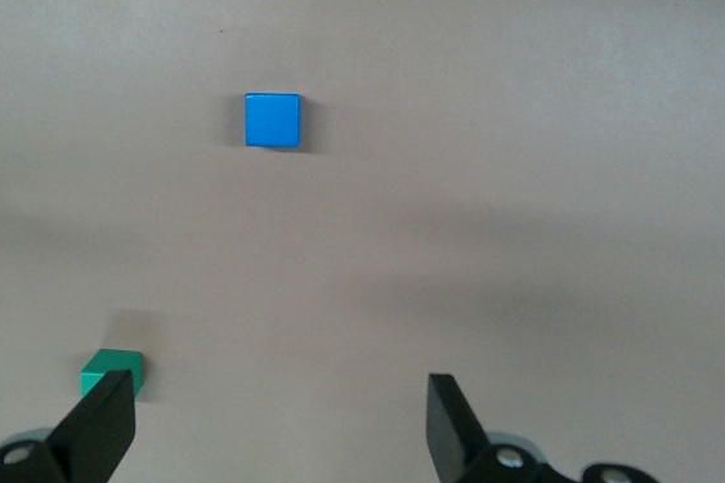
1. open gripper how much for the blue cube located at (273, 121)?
Approx. 2.1 inches.
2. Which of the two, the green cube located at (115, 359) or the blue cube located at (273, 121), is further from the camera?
The green cube.
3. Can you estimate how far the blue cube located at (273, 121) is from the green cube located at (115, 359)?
Approx. 13.0 inches.
